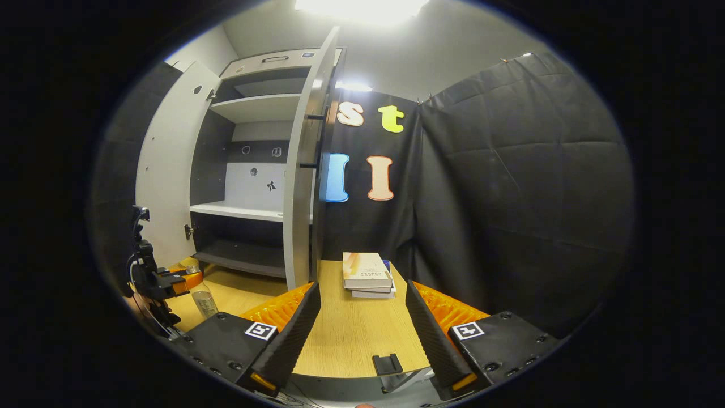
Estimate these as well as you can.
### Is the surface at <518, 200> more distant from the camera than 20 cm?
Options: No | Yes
Yes

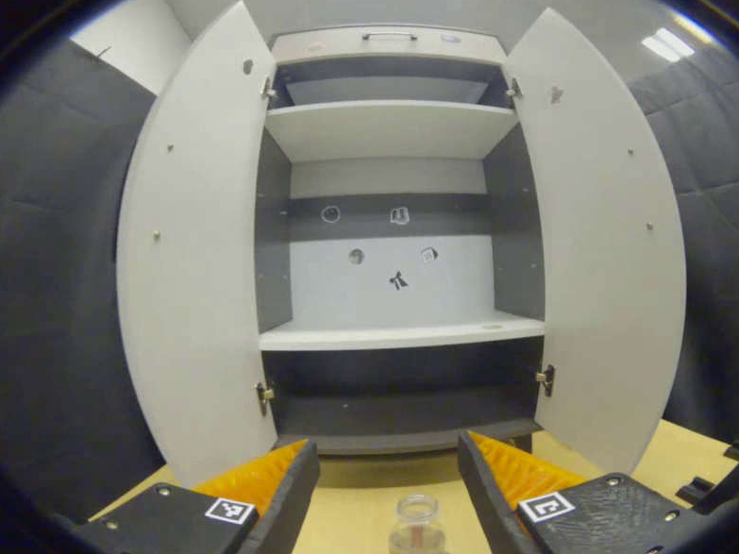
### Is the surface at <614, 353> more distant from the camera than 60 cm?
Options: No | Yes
No

